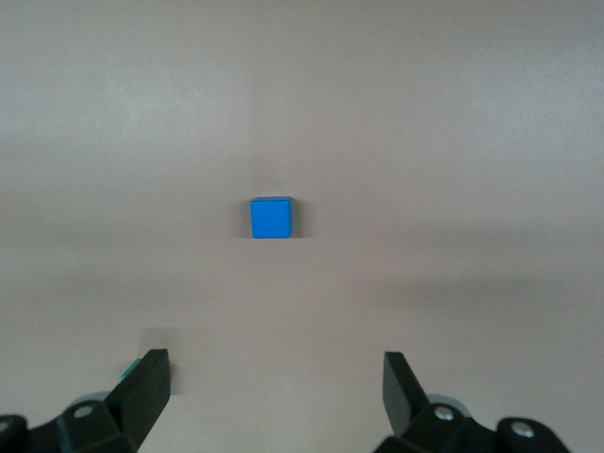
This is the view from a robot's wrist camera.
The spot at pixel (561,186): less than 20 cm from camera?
Nope.
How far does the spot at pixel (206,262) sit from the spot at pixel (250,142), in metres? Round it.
0.19
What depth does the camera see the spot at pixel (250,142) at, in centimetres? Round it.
50
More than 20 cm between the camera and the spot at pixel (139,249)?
Yep.
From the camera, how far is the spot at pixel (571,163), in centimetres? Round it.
49
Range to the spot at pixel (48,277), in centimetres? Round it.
56
